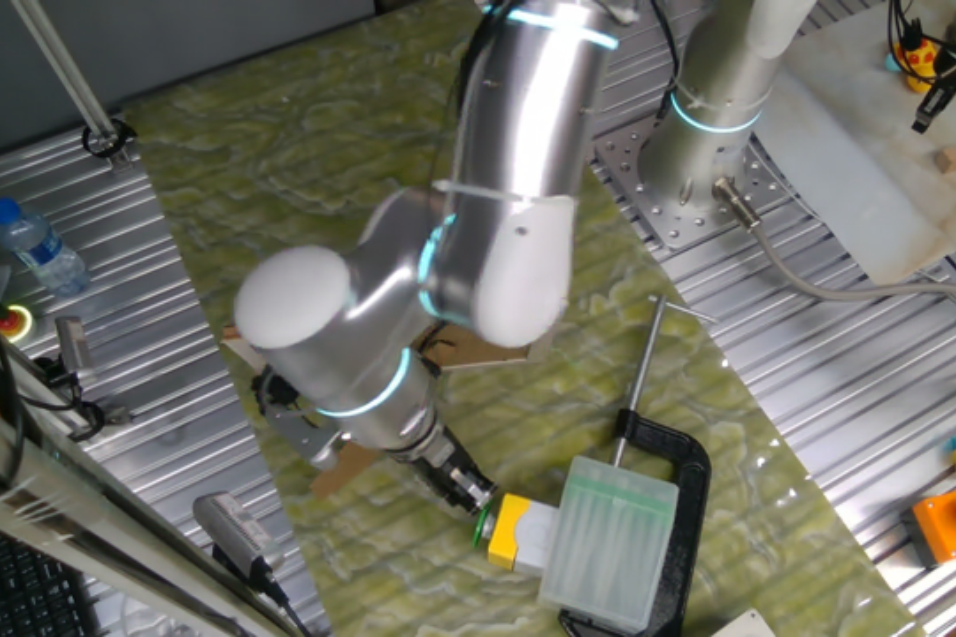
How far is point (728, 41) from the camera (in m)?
0.961
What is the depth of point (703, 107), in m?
1.055
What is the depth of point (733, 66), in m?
0.984
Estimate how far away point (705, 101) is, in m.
1.046
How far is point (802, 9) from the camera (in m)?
0.925
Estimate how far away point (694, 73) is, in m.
1.028
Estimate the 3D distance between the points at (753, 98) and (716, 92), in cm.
5.1
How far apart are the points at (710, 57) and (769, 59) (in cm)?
6.9
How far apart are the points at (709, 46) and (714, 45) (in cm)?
0.9
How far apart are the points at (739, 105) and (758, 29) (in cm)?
13.5
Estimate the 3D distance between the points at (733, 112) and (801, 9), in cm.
15.9
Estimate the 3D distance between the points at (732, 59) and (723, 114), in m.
0.091
